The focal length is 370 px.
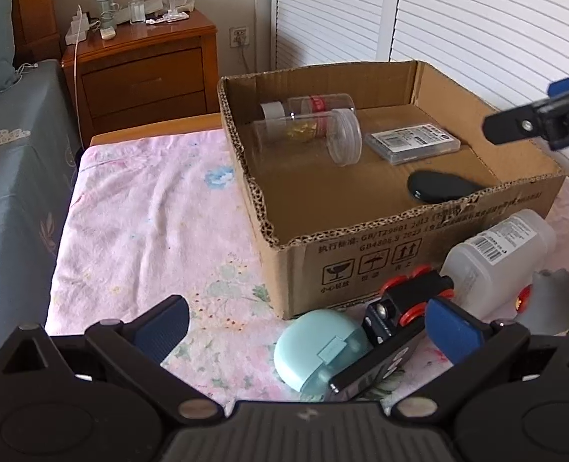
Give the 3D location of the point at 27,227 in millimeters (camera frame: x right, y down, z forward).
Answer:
(-415, 1, 496)

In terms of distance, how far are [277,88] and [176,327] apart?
0.32m

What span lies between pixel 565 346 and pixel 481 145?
32.2 centimetres

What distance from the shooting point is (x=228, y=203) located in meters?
0.33

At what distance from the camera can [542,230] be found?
215 millimetres

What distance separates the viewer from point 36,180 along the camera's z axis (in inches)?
23.01

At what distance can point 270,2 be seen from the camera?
4.256 feet

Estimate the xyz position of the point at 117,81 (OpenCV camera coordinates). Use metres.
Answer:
(-0.491, -0.425, 0.940)

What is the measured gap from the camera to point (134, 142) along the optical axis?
0.40 metres

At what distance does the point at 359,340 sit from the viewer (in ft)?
0.71

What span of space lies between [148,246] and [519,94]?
596 mm

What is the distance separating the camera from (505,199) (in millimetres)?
226

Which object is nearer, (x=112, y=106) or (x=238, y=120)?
(x=238, y=120)

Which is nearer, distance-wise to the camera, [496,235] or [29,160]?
[496,235]

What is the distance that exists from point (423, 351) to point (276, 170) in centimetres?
20.0

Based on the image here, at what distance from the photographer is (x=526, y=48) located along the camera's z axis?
452 mm

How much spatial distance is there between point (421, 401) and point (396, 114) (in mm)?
416

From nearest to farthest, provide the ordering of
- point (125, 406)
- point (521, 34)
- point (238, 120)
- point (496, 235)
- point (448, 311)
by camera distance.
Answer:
1. point (125, 406)
2. point (448, 311)
3. point (496, 235)
4. point (238, 120)
5. point (521, 34)

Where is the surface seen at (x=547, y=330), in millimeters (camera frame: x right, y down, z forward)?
(180, 72, 204)

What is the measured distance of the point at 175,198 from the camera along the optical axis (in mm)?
332

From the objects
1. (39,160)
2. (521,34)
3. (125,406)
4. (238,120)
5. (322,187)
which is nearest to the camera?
(125,406)

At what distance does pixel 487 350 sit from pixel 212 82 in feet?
3.81
